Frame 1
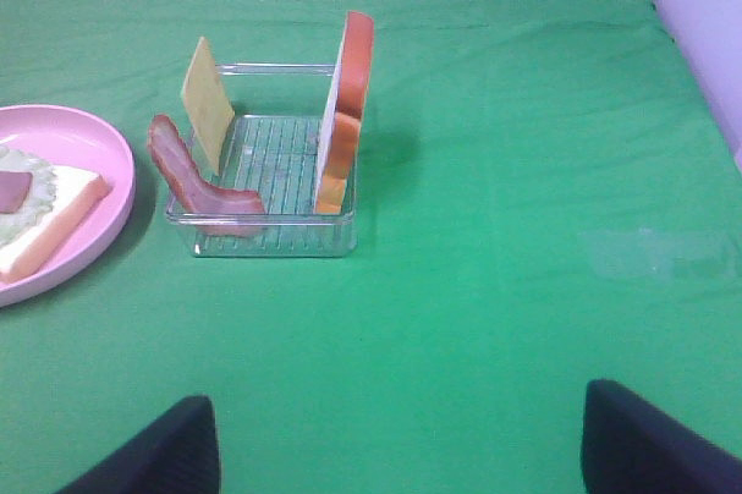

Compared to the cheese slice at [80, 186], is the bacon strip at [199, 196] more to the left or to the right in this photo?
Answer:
Right
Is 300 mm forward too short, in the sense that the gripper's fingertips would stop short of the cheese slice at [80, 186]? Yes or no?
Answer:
Yes
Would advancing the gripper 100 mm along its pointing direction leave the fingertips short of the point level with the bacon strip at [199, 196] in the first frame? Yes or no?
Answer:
Yes
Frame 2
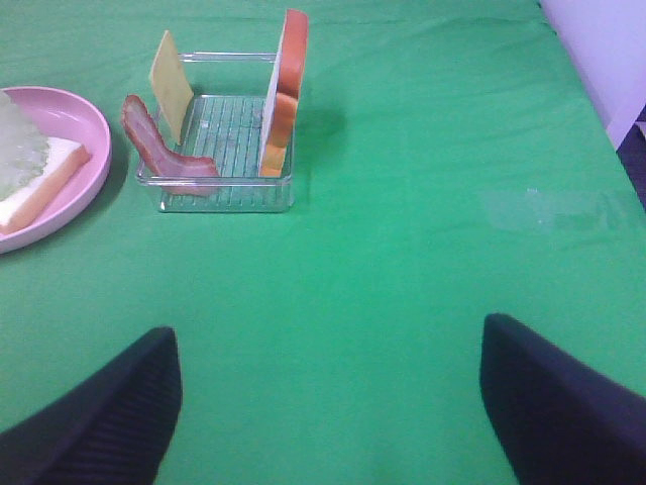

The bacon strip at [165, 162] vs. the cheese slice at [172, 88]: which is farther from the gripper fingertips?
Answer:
The cheese slice
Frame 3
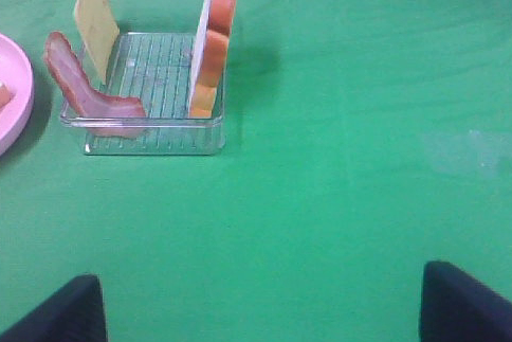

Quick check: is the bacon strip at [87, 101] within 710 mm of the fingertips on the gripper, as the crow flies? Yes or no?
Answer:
Yes
